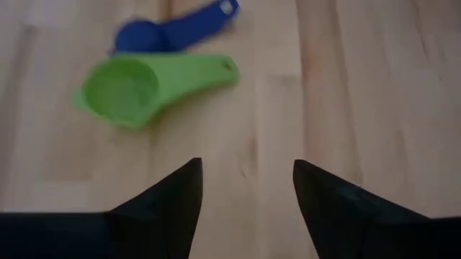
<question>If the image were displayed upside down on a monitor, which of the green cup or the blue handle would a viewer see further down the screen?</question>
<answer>the blue handle</answer>
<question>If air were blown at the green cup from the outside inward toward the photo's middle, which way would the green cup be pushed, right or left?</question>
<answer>right</answer>
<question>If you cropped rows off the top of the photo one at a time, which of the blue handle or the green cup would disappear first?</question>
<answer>the blue handle</answer>
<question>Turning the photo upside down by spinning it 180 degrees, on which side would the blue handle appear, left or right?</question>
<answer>right</answer>
